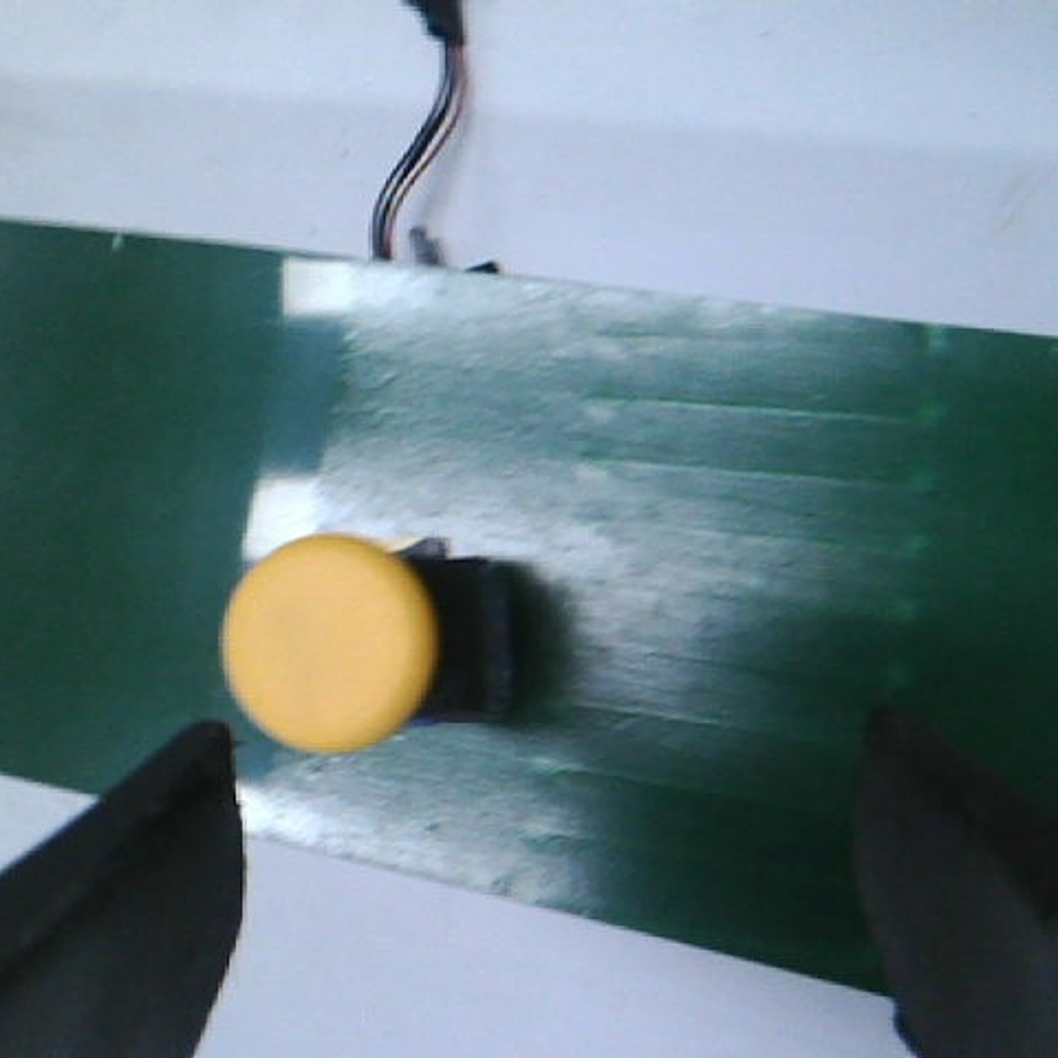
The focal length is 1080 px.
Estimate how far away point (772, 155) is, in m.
0.327
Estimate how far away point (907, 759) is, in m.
0.102
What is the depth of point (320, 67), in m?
0.362
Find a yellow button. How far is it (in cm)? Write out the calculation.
Location: (329, 622)
Edge pixels: (221, 643), (435, 643)
Apparent size = 435 - 221 = 214 px
True size ≈ 3.8 cm
Distance = focal length * true size / apparent size = 1080 * 3.8 / 214 = 19.2 cm
